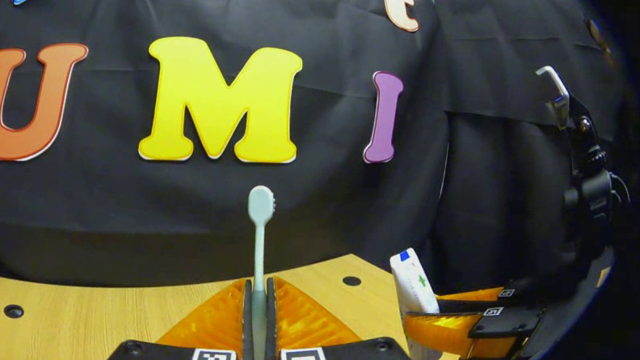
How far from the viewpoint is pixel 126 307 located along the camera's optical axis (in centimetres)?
35.7

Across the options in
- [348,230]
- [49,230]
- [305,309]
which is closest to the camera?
[305,309]

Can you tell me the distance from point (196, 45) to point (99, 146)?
320 mm

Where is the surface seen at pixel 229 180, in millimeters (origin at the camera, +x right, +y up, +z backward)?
(-189, 0, -521)

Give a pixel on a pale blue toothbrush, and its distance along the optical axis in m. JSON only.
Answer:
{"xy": [260, 216], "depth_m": 0.162}

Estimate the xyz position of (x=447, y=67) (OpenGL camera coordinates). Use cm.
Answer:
(56.7, 51.4, -90.4)

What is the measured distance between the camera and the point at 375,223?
0.839 m

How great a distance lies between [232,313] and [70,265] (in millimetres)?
540

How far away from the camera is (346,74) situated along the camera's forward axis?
667 mm

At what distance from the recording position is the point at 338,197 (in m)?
0.714

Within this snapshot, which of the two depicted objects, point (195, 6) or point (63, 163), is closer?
point (63, 163)

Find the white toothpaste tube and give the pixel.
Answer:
(412, 279)

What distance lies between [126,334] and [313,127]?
662mm

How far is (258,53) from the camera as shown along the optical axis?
519mm

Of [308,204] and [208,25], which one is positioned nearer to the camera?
[208,25]

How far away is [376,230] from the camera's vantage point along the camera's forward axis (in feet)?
2.789

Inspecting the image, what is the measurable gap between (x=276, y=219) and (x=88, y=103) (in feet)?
1.678

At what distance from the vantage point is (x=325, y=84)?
63.1cm

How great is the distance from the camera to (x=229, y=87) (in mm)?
498
